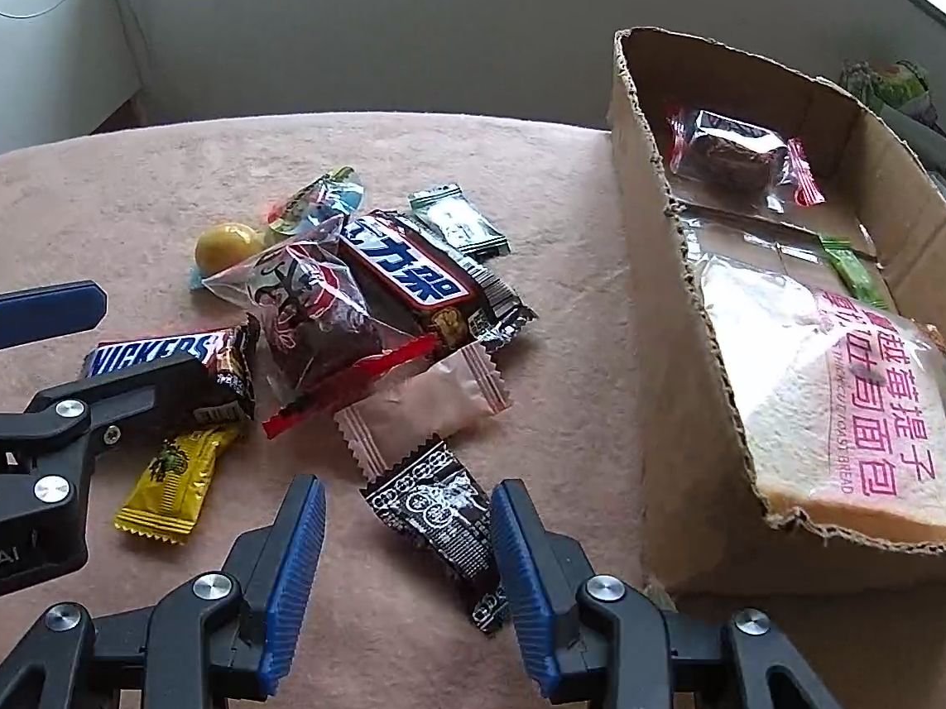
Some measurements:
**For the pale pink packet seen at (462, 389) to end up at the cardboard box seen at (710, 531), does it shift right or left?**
right

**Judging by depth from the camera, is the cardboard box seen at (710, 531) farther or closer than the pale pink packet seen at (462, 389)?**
closer

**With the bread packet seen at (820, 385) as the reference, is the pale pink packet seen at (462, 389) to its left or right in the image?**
left

